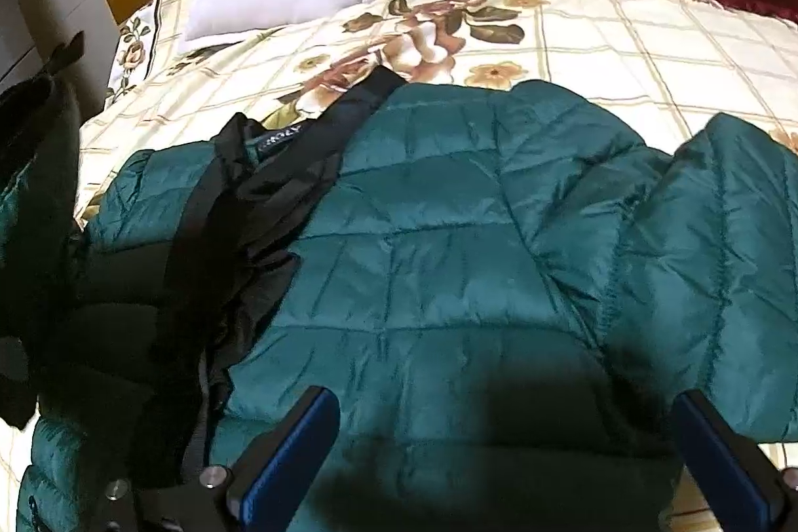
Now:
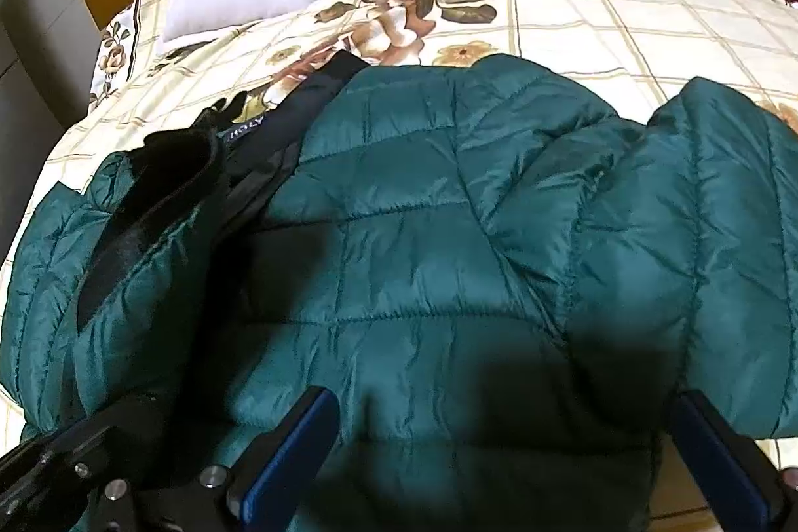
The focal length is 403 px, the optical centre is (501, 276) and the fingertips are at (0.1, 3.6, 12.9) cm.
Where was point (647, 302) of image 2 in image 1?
[679, 320]
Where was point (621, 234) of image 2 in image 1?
[657, 260]
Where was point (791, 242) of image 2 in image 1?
out of view
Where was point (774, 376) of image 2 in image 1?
[785, 388]
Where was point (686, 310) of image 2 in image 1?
[712, 328]
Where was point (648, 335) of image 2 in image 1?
[679, 350]
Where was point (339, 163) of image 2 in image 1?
[383, 177]
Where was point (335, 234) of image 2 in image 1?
[381, 246]
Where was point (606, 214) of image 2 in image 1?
[644, 241]
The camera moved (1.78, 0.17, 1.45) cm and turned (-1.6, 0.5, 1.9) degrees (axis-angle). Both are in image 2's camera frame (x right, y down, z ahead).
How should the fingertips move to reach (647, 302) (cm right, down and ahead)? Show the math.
Same point in image 1: (679, 320)
Lens distortion: too large to triangulate
Estimated depth ≈ 12.6 cm
Right of the camera ≈ 4.8 cm
Down from the camera ≈ 0.8 cm
From the fingertips = (right, down, depth) - fingertips = (4.8, 0.8, 12.6) - (0.1, 3.6, 12.9) = (4.7, -2.8, -0.3) cm
Between the fingers? no
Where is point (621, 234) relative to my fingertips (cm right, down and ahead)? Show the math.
Same point in image 1: (657, 260)
Lens distortion: too large to triangulate
Estimated depth ≈ 13.3 cm
Right of the camera = (x - centre x) · depth / focal length = (621 - 501) · 13.3 / 403 = 4.0 cm
Down from the camera = (y - centre y) · depth / focal length = (234 - 276) · 13.3 / 403 = -1.4 cm
From the fingertips = (right, down, depth) - fingertips = (4.0, -1.4, 13.3) - (0.1, 3.6, 12.9) = (3.9, -5.0, 0.4) cm
Between the fingers? no
